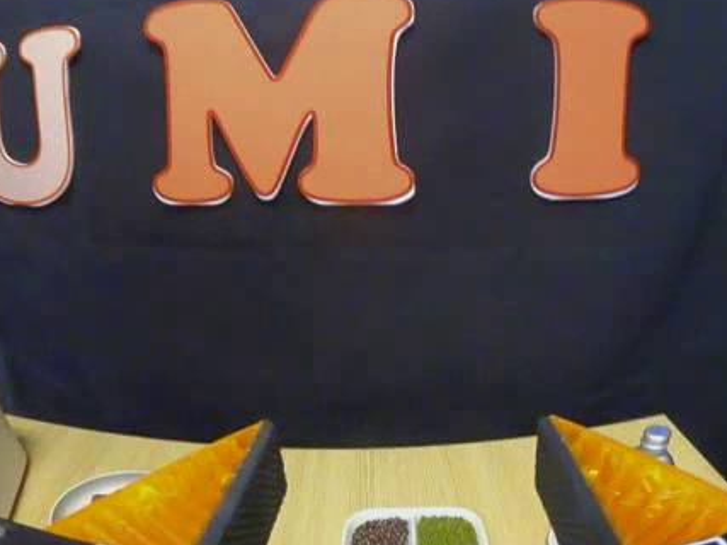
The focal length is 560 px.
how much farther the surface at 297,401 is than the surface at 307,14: 8.8 inches
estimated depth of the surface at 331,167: 27.7 inches
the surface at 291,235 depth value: 29.3 inches
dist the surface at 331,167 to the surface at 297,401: 16.4 inches
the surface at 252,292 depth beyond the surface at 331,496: 5.0 inches
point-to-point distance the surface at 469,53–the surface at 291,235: 14.1 inches
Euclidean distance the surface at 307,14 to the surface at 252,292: 17.2 inches
